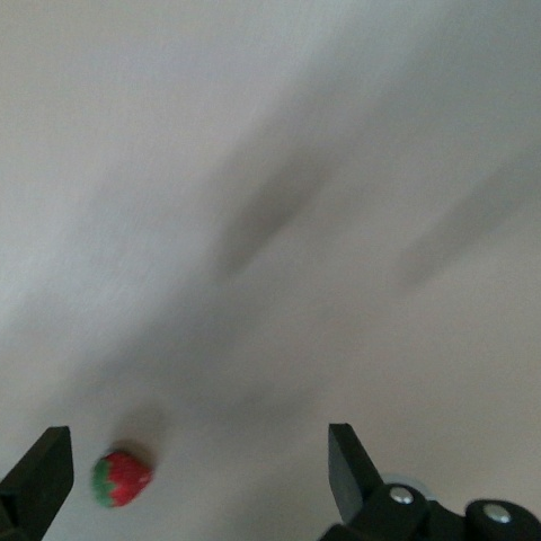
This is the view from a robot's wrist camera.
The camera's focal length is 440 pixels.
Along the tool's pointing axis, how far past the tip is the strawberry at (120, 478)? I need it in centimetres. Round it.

That'd be 9 centimetres.

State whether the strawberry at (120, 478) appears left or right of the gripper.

Left, judging by the image.

